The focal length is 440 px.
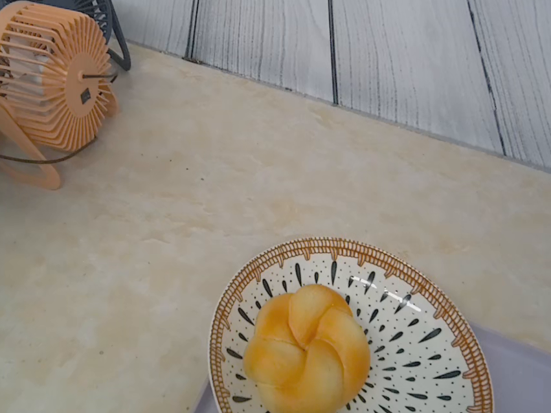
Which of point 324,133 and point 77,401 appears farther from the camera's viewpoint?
point 324,133

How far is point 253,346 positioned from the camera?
1.008 ft

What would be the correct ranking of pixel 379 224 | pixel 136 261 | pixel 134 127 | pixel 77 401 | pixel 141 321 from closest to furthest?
pixel 77 401 → pixel 141 321 → pixel 136 261 → pixel 379 224 → pixel 134 127

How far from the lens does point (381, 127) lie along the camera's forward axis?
0.55m

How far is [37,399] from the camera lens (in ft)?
0.97

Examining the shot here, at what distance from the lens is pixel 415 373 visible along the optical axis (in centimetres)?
33.6

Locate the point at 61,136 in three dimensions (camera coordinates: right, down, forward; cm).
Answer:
(-20.4, -6.1, 40.1)

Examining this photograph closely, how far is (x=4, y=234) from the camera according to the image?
14.94 inches

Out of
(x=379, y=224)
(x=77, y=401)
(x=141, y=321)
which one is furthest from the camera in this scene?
(x=379, y=224)

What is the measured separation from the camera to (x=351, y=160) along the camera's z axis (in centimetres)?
50.4

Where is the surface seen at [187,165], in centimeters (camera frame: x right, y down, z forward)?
(-9.7, -4.0, 46.5)

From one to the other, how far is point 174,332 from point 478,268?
0.29 m

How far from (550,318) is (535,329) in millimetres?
22

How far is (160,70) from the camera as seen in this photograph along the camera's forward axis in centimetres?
57.5

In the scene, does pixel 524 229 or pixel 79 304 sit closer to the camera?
pixel 79 304

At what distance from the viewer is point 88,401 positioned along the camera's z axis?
0.30 metres

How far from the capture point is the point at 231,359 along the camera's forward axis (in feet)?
1.01

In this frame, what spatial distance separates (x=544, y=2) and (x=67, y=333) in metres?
0.55

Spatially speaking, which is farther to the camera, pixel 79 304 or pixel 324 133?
pixel 324 133

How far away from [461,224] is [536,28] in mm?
216

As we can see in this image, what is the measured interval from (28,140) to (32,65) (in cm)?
6.2

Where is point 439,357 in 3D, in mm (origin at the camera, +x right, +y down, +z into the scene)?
(123, 107, 337)

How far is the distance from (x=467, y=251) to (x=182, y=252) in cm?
27.3
